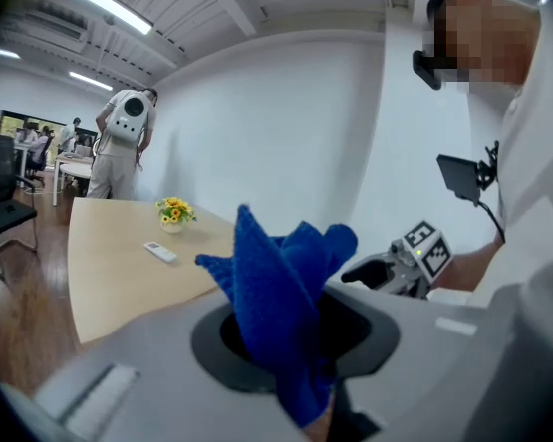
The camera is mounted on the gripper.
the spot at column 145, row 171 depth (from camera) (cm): 181
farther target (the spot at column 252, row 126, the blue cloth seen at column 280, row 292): spot at column 252, row 126
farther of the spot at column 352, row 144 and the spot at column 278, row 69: spot at column 278, row 69
